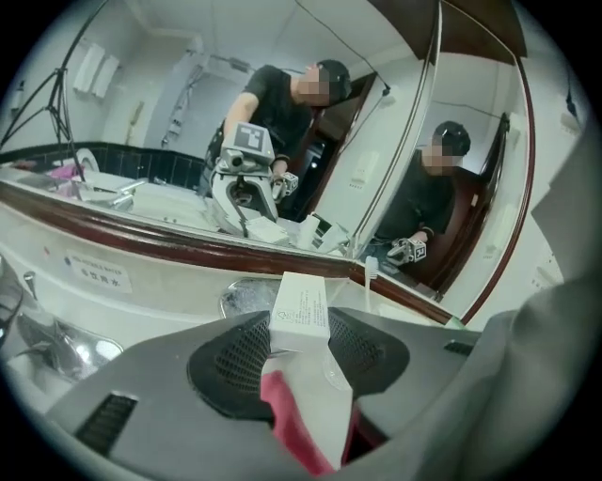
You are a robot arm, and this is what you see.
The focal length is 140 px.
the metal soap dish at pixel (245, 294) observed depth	14.1 cm
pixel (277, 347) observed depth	10.3 cm
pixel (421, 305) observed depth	21.7 cm
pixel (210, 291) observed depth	14.6 cm
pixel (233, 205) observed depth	19.6 cm
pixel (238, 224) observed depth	18.4 cm
